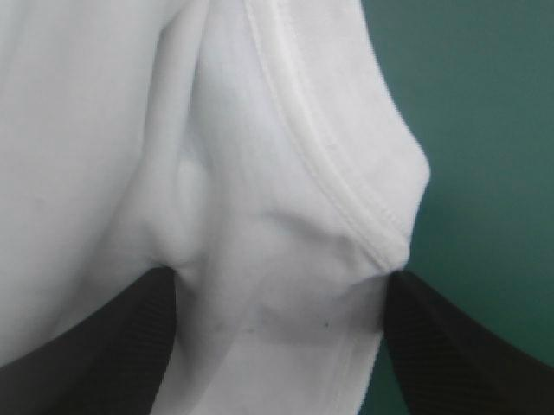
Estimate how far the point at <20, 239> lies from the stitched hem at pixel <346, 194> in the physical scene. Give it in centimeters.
8.3 centimetres
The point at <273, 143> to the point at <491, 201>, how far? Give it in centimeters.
6.1 centimetres
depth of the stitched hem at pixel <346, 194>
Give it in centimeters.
11.2 centimetres
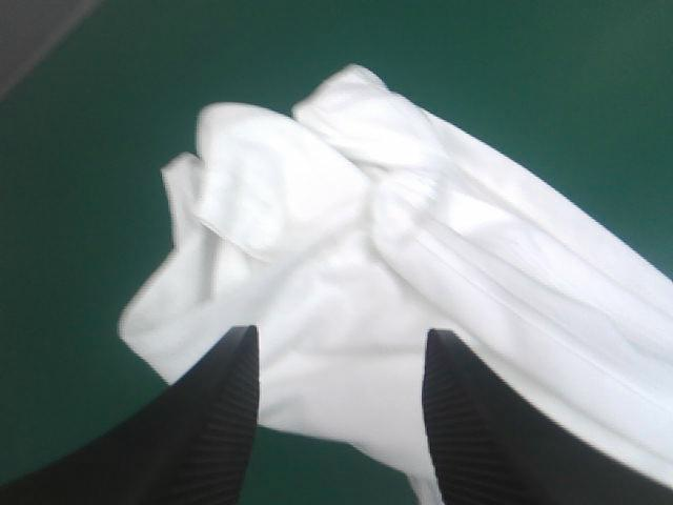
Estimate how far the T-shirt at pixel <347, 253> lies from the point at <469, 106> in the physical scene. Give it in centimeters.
10.3 centimetres
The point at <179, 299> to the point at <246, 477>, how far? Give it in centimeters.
11.4 centimetres
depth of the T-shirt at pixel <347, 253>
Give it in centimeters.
28.5 centimetres
